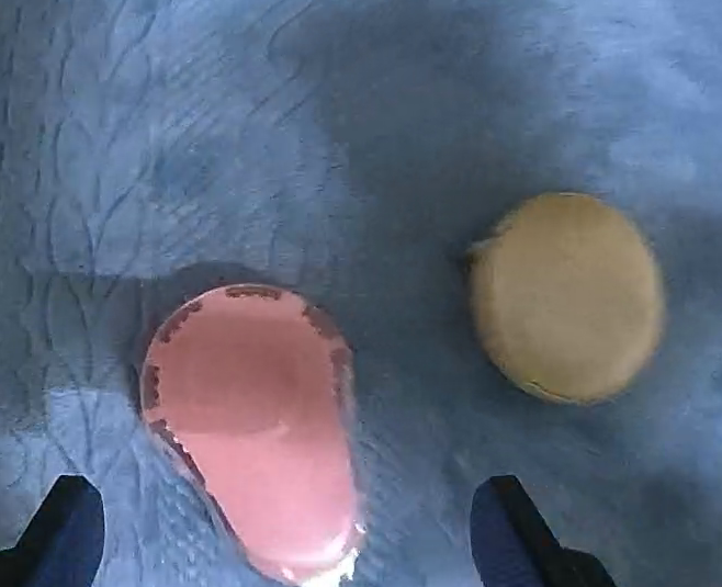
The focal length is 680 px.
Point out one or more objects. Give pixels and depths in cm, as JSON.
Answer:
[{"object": "blue fluffy cloth", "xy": [170, 76], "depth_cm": 16.7}, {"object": "flat beige round tin", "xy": [567, 297], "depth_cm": 16.2}]

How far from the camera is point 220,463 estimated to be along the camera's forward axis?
0.142 metres

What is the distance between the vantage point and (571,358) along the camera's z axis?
0.529 feet

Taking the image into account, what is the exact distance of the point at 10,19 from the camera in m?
0.161

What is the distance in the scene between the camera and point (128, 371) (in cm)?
15.5

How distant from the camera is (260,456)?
0.472 feet

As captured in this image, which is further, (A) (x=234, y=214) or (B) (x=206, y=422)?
(A) (x=234, y=214)

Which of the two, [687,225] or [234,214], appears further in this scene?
[687,225]

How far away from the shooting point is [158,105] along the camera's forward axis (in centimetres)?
16.5

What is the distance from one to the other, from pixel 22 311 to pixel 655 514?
18.1 cm

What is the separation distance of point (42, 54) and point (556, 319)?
0.152 m

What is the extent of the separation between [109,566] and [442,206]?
0.125 m

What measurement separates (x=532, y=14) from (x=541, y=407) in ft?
0.381

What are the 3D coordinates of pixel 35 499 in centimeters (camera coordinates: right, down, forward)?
(-7.9, 5.1, 14.6)

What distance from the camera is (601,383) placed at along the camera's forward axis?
6.39 inches

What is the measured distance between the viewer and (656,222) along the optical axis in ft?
0.614

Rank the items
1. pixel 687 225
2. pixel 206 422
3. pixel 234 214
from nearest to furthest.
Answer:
pixel 206 422 → pixel 234 214 → pixel 687 225

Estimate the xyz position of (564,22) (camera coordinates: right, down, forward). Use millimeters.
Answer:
(65, -84, 192)
